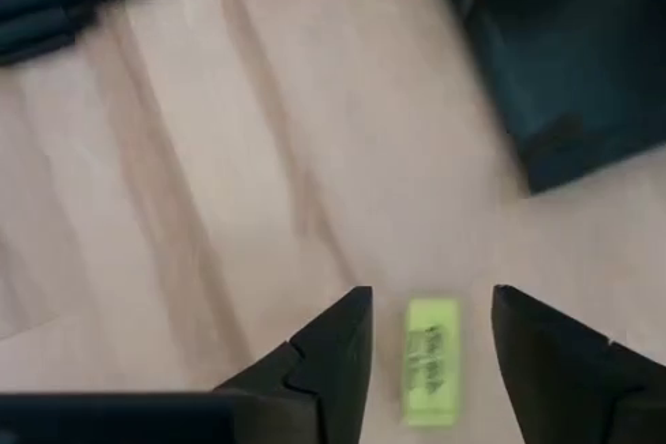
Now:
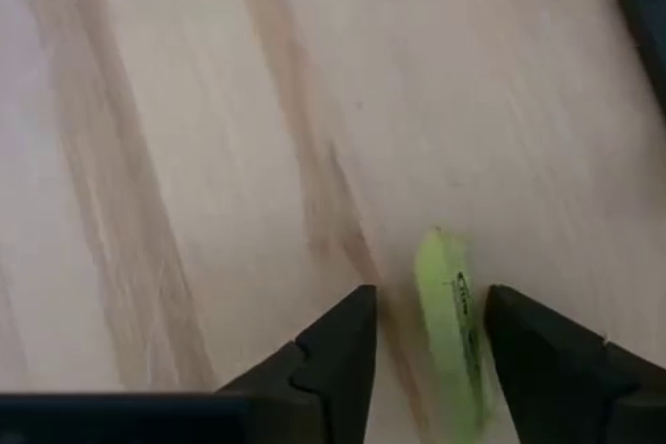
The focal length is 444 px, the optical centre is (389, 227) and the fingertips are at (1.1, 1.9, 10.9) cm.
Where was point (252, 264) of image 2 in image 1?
[258, 245]
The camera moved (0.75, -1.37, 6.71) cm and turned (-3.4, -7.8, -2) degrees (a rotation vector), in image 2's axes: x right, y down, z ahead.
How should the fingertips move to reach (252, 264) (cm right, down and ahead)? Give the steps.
Same point in image 1: (258, 245)
Lens distortion: small
Corrected for the turn = (258, 245) rotated by (3.4, 7.8, 2) degrees = (322, 215)
Parallax in x = 322 - 252 = 70 px
Pixels from centre = 322 - 389 = -67 px
Depth = (focal length * move right - pixels from centre * move ahead) / parallax = (444 * 0.75 - (-67) * 6.71) / 70 = (333 - (-449.57)) / 70 = 782.57 / 70 = 11.2 cm
Right of the camera = (x - centre x) * depth / focal length = (252 - 389) * 11.2 / 444 = -3.5 cm
Down from the camera = (y - centre y) * depth / focal length = (264 - 227) * 11.2 / 444 = 0.9 cm
Offset = (right, down, depth) - fingertips = (-3.5, 0.9, 11.2) - (1.1, 1.9, 10.9) = (-4.6, -1.0, 0.3) cm
Would the fingertips close on that exact spot? maybe
